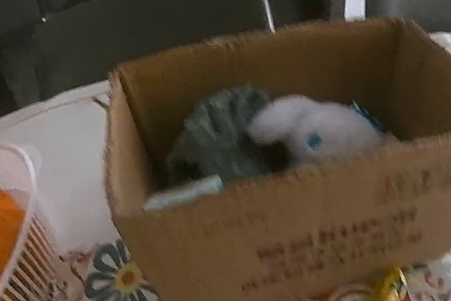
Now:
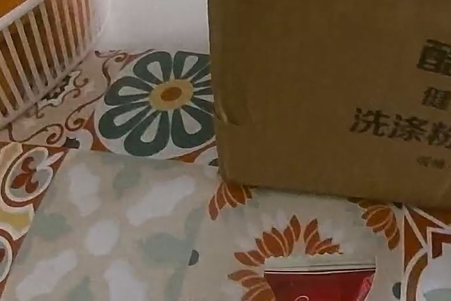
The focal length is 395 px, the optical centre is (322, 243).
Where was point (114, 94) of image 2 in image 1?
[90, 289]
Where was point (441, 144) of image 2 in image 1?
[295, 275]
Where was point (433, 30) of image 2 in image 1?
[257, 246]
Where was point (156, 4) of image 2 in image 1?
[80, 197]
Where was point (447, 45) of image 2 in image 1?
[268, 247]
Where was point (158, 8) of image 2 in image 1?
[83, 201]
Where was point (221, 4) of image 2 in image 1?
[152, 276]
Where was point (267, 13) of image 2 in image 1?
[176, 272]
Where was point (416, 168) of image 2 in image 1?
[289, 289]
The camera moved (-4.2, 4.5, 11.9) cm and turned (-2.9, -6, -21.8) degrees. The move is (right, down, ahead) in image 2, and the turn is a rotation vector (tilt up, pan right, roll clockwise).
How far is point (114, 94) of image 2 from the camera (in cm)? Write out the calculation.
Match in image 1: (90, 289)
Lens distortion: too large to triangulate
Estimated depth ≈ 20.8 cm
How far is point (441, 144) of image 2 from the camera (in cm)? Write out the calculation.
Match in image 1: (295, 275)
Lens distortion: too large to triangulate
Estimated depth ≈ 14.7 cm
